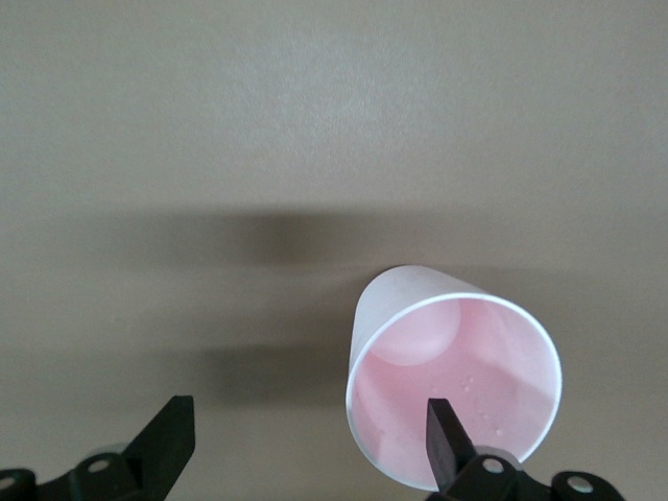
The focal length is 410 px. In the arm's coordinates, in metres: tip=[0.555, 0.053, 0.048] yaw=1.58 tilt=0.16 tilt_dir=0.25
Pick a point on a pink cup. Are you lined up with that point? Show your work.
Pink cup: at (432, 336)
Going straight down, the gripper lands at: (314, 344)
Offset right in the picture ≈ 0.063 m
Offset up in the picture ≈ 0.004 m
Picture right, in the arm's axes = (cos(yaw), sin(yaw)) = (cos(1.58), sin(1.58)) = (-0.009, 1.000)
Picture up, in the arm's axes = (-sin(yaw), cos(yaw)) = (-1.000, -0.009)
Move = offset right × picture right + offset up × picture up = 0.063 × (-0.009, 1.000) + 0.004 × (-1.000, -0.009) = (-0.005, 0.063) m
Goal = tip + move = (0.555, 0.053) + (-0.005, 0.063) = (0.550, 0.116) m
Length of the move = √((-0.005)² + 0.063²) = 0.063 m
Lined up (within 0.02 m)? 0.063 ≥ 0.02, so no
